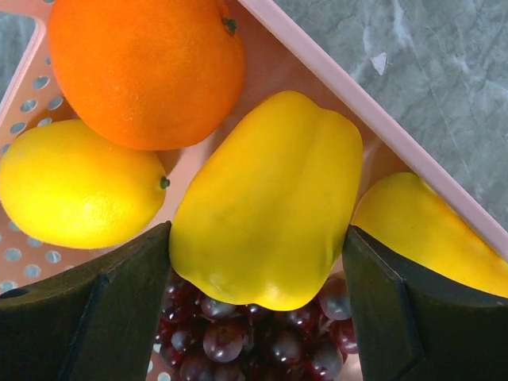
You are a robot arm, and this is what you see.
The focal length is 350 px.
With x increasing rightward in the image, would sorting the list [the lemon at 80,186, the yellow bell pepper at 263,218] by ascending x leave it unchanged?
yes
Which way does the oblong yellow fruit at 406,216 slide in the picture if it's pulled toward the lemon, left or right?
left
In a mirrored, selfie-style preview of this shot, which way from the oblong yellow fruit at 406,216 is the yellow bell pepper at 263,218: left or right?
right
